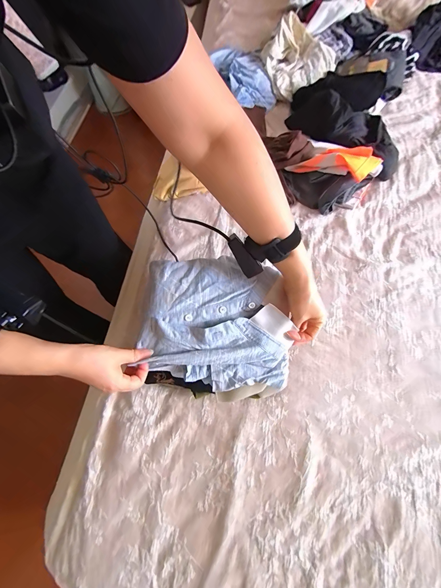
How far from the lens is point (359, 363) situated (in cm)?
49.0

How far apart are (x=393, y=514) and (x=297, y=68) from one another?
1.067 m

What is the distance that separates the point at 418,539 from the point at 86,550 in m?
0.542

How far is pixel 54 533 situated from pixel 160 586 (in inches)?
7.83

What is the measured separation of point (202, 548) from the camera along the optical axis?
403mm

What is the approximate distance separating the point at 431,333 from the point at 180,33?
62.4cm

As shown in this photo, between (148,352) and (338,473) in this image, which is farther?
(338,473)

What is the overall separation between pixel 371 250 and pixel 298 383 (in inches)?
13.69

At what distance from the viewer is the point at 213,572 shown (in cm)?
39.4

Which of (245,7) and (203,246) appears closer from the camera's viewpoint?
(203,246)

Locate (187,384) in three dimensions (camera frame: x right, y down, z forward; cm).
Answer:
(-6.1, 16.8, 45.5)

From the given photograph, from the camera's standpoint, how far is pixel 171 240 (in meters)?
0.589

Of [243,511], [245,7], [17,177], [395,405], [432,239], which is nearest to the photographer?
[17,177]

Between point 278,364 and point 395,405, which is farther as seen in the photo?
point 395,405

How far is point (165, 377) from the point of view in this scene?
1.459 ft

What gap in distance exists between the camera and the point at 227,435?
1.499ft

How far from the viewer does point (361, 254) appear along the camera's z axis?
0.566 metres

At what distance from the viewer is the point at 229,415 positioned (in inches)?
18.52

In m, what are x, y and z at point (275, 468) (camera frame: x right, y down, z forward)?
(0.096, 0.308, 0.433)

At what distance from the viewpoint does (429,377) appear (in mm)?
476

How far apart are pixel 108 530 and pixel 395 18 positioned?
1.634 m

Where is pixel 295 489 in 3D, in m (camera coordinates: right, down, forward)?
(0.127, 0.333, 0.418)

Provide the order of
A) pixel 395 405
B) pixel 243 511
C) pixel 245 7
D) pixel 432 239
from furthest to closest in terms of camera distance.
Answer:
pixel 245 7
pixel 432 239
pixel 395 405
pixel 243 511
